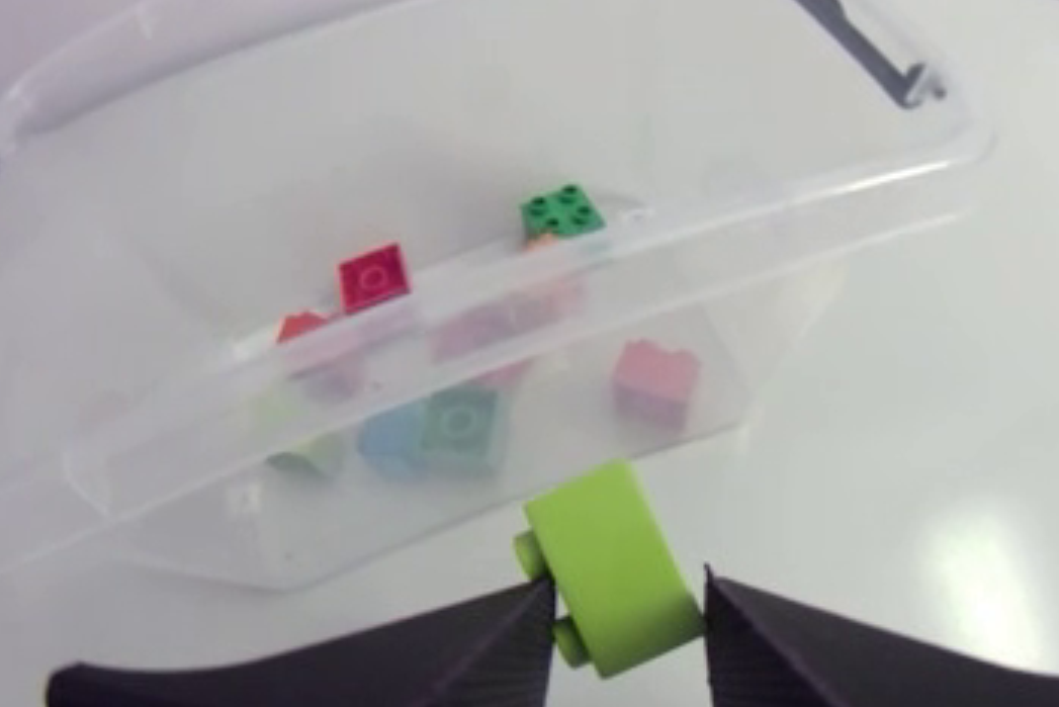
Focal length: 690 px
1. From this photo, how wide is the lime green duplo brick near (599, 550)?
0.019 m
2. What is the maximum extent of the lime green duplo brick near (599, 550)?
0.032 m
